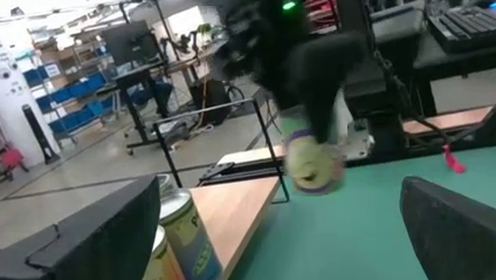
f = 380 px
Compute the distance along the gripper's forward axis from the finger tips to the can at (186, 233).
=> 22.4 cm.
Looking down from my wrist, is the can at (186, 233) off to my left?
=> Yes.
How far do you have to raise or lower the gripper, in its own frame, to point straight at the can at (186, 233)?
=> 17.6 cm down.
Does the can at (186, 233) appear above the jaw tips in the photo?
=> No.
